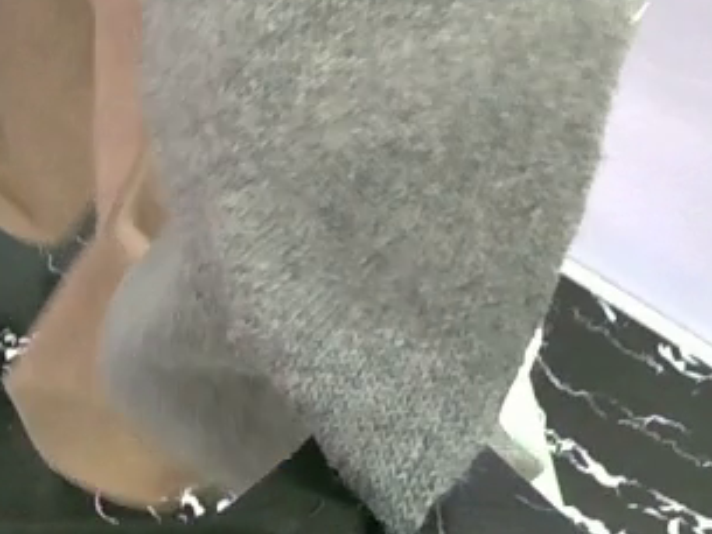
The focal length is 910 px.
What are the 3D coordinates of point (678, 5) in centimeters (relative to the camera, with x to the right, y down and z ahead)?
(18.7, -15.2, 51.5)

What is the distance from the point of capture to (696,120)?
1.805ft

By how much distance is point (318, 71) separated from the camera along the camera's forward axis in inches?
4.12

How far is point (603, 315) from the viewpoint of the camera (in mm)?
589

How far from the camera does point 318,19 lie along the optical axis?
0.104 meters

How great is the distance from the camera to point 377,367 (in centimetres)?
10.2

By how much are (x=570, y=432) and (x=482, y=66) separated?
1.508 feet

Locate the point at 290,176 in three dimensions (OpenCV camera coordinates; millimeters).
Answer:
(-7, -10, 106)

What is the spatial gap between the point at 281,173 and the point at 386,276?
0.017 metres

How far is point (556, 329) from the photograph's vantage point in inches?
22.66

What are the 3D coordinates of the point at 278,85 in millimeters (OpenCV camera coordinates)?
(-9, -21, 107)

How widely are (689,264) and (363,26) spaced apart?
567 millimetres

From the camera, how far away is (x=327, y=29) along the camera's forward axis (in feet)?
0.342

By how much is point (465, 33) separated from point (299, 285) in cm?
3.4

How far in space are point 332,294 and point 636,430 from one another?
475 mm

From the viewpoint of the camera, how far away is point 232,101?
109 mm

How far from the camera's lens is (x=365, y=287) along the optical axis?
0.340 ft

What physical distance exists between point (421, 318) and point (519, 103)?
26 millimetres
